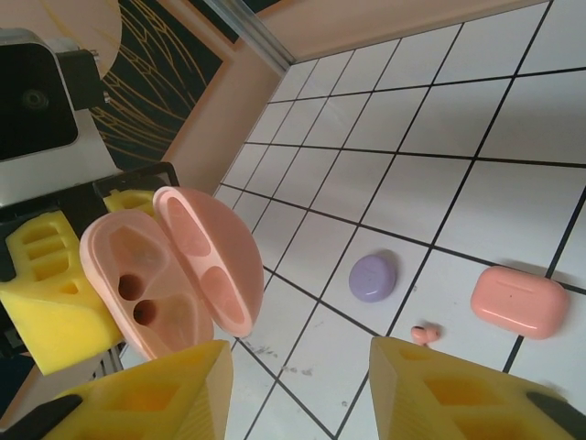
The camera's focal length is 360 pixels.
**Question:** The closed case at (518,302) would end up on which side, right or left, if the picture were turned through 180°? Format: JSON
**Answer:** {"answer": "left"}

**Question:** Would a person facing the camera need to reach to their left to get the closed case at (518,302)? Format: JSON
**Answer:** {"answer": "yes"}

